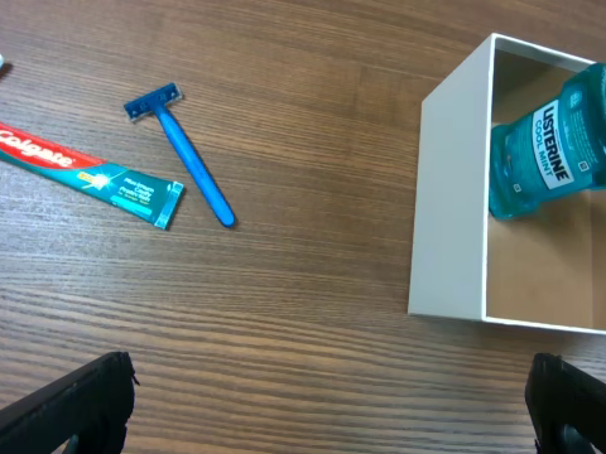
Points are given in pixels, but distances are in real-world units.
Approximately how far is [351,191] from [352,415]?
0.561 ft

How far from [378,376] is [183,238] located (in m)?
0.177

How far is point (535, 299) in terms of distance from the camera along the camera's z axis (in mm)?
341

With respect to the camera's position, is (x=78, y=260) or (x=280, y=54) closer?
(x=78, y=260)

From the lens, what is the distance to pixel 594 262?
357 mm

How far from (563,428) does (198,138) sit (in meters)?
0.292

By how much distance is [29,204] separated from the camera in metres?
0.288

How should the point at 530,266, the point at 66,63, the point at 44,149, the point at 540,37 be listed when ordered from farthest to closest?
the point at 540,37 > the point at 530,266 > the point at 66,63 > the point at 44,149

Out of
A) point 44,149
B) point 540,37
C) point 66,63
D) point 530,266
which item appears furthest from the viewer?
point 540,37

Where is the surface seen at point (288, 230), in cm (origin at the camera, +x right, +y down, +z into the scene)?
(-1.0, 0.2, 31.5)

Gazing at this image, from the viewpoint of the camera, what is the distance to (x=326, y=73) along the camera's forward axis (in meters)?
0.344

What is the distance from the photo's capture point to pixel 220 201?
0.298 metres

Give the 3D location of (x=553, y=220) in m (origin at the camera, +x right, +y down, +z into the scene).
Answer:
(0.230, -0.006, 0.358)

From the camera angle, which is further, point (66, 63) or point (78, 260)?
point (66, 63)

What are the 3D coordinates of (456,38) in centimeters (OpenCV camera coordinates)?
(14.4, -17.8, 37.4)

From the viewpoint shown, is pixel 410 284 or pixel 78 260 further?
pixel 410 284

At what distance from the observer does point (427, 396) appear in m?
0.311

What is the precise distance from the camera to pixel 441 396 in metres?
0.313

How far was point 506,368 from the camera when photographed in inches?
12.85

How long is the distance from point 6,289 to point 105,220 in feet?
0.238

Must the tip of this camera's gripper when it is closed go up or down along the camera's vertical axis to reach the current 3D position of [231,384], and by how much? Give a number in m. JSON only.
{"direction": "down", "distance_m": 0.076}

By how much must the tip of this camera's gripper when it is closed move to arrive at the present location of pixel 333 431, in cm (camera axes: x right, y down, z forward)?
(1.7, 11.5, 20.0)

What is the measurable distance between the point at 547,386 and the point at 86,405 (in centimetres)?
9.3

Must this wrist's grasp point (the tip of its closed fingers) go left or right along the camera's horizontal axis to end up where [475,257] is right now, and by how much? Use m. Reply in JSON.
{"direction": "right", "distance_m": 0.095}

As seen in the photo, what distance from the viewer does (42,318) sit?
277mm

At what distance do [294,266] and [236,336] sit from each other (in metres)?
0.065

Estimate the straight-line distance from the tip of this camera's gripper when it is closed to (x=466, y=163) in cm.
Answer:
20.6
